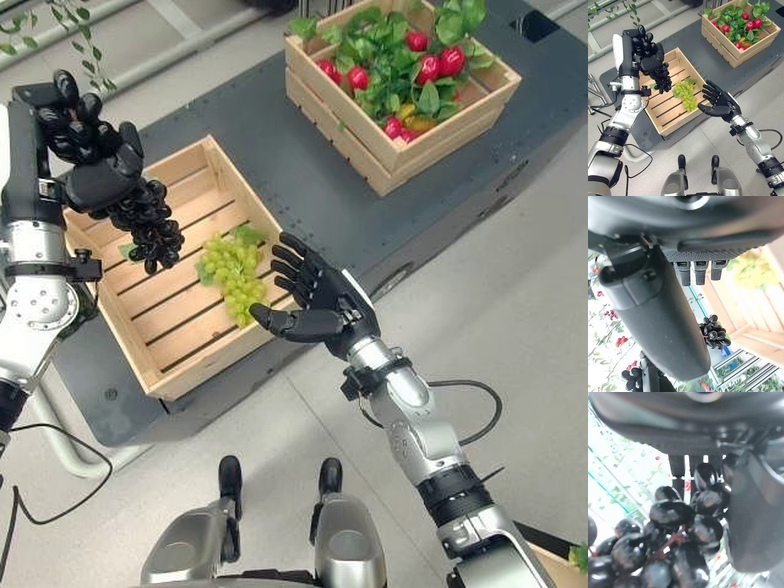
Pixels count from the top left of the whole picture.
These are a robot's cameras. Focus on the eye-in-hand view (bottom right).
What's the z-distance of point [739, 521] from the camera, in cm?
approx. 6.4 centimeters

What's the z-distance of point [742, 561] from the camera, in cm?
approx. 7.0 centimeters

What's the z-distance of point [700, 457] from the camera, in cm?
approx. 12.0 centimeters

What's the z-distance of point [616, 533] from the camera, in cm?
approx. 11.1 centimeters

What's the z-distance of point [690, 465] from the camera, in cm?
approx. 12.6 centimeters

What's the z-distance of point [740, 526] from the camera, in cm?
approx. 6.4 centimeters

